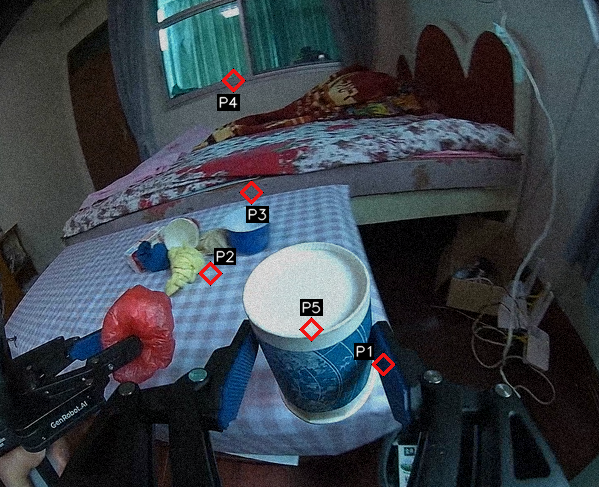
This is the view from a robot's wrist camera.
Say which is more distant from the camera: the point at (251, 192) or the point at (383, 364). the point at (251, 192)
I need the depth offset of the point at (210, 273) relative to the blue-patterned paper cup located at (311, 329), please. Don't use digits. three hundred eleven millimetres
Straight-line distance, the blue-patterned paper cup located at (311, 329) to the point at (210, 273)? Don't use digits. three hundred forty-five millimetres
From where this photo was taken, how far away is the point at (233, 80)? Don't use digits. one thousand seven hundred sixty millimetres
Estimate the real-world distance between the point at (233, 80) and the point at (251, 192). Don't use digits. one thousand six hundred seventy-four millimetres
